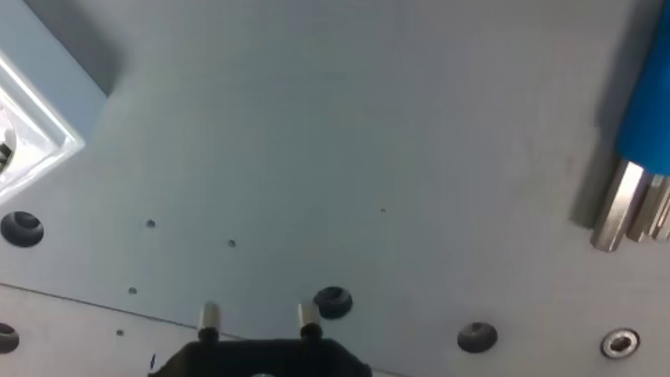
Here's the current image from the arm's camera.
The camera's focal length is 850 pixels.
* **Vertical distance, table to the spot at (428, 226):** 0.0cm
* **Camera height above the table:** 31.1cm
